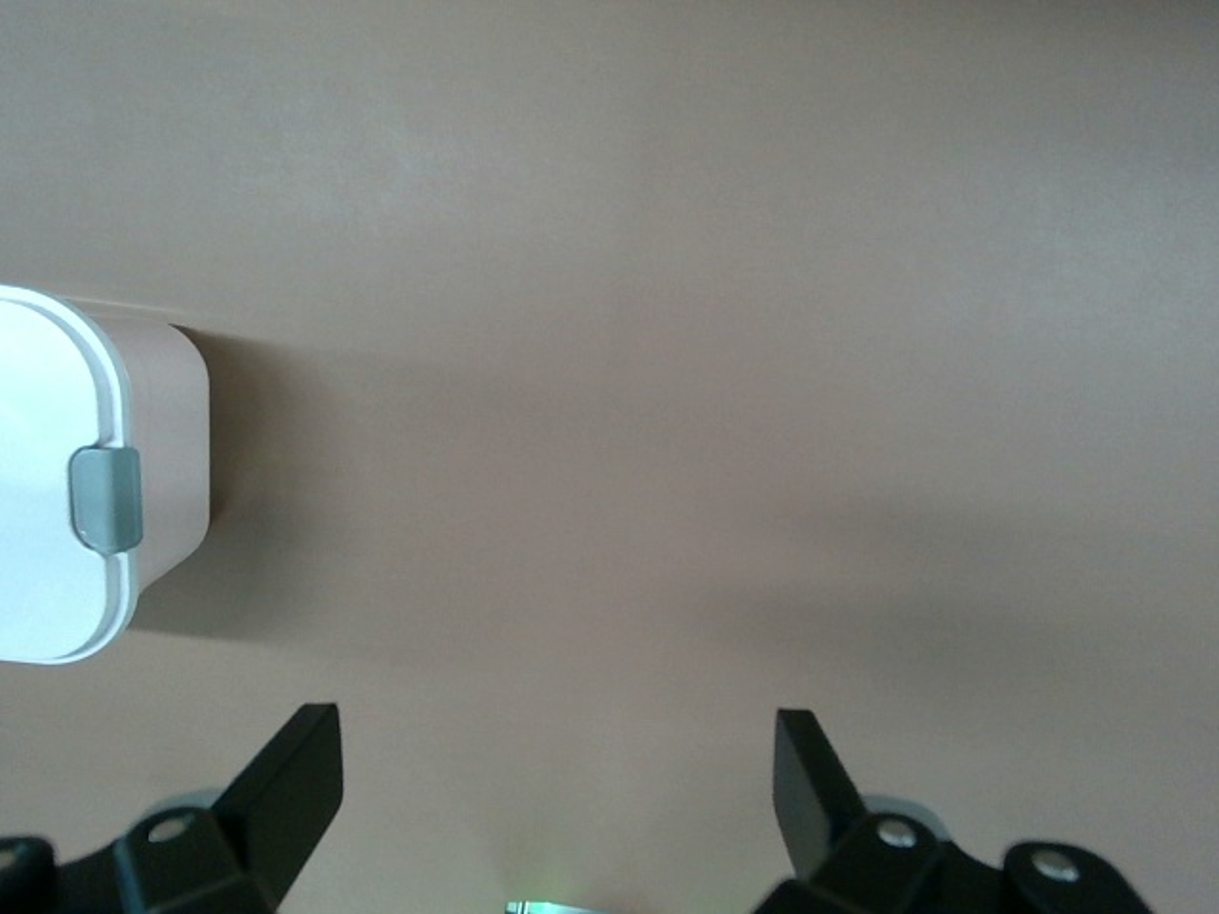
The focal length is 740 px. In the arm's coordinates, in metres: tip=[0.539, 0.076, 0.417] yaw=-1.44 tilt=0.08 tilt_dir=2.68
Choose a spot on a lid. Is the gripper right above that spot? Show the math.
Lid: at (69, 461)
Where the gripper would land: (620, 436)
Error right in the picture: about -0.320 m
Error up in the picture: about 0.013 m (measured in the arm's xy plane; from this camera angle, the point appears below the landing spot)
Picture right, in the arm's axes = (cos(yaw), sin(yaw)) = (cos(-1.44), sin(-1.44)) = (0.130, -0.991)
Picture up, in the arm's axes = (-sin(yaw), cos(yaw)) = (0.991, 0.130)
Move = error right * picture right + error up * picture up = -0.320 * (0.130, -0.991) + 0.013 * (0.991, 0.130) = (-0.029, 0.319) m
Target = tip + move = (0.539, 0.076) + (-0.029, 0.319) = (0.510, 0.395) m
Distance to move = sqrt((-0.029)^2 + 0.319^2) = 0.320 m
Lined up (within 0.02 m)? 0.320 >= 0.02, so no
